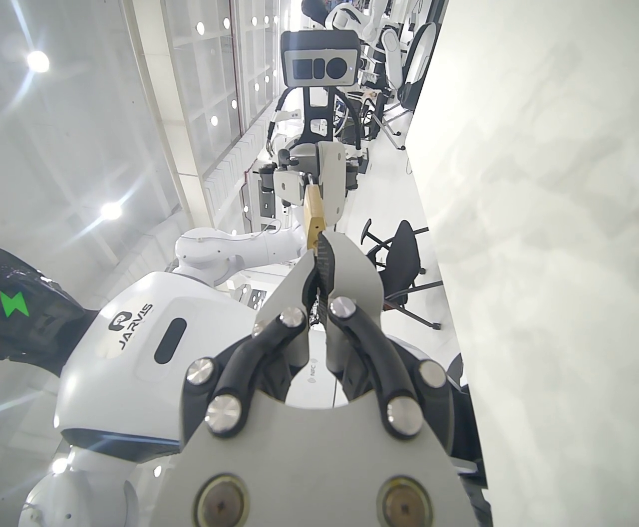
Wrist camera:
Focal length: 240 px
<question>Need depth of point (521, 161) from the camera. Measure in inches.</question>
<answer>roughly 11.2 inches</answer>
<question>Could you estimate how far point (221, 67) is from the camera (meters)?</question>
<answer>roughly 4.243 meters</answer>
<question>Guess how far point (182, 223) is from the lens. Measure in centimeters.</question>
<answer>roughly 412.1 centimeters</answer>
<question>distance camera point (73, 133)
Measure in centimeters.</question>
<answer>roughly 237.6 centimeters</answer>
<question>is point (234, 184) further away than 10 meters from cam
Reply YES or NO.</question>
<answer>NO</answer>
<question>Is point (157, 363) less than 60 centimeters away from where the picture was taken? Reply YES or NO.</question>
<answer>YES</answer>
